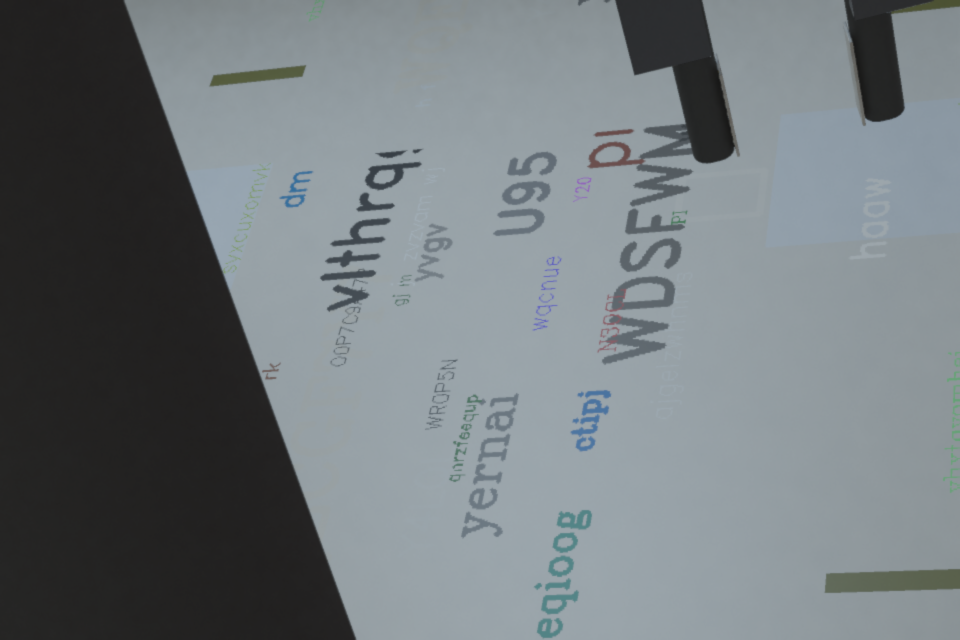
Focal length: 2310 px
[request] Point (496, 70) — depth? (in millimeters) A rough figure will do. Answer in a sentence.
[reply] From the lens, point (496, 70) is about 1057 mm away.
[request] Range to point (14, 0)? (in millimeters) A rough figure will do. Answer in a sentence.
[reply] The camera is separated from point (14, 0) by 200 mm.
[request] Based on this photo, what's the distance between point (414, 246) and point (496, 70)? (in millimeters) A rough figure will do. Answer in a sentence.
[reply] Point (496, 70) lies at a distance from point (414, 246) of about 115 mm.
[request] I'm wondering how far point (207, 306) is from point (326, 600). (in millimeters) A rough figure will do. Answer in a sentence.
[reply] The distance of point (326, 600) from point (207, 306) is about 43 mm.
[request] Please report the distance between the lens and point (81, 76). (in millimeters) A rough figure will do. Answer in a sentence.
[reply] From the viewpoint of this photo, point (81, 76) is 209 mm away.
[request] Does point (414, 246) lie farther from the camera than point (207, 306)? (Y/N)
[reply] Y
